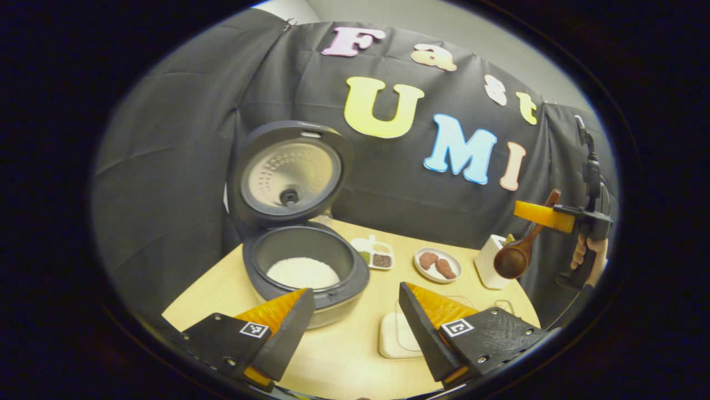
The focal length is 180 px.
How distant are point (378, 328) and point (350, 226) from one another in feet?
1.928

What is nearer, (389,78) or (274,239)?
(274,239)

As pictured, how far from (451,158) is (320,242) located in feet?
2.521

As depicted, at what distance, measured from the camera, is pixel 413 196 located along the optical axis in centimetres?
87.4

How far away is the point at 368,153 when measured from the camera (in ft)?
2.695

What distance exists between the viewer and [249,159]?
0.870ft

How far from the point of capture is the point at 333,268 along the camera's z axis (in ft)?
1.509

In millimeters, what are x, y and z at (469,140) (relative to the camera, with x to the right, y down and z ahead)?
(600, -383, 736)

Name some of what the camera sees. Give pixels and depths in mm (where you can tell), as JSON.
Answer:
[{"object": "rice cooker", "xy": [302, 267], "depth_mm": 440}, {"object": "table", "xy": [338, 355]}, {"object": "spoon bowl", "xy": [513, 263]}]

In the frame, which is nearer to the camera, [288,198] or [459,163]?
[288,198]

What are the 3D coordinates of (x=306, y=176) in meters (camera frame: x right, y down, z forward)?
(-0.115, -0.075, 0.399)

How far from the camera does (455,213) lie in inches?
34.82

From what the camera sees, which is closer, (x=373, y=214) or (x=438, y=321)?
(x=438, y=321)

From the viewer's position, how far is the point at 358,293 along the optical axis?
0.974 ft

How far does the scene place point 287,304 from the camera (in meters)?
0.105

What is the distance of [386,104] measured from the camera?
2.391 feet

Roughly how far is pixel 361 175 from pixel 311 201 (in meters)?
0.463

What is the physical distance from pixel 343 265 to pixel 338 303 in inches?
6.13
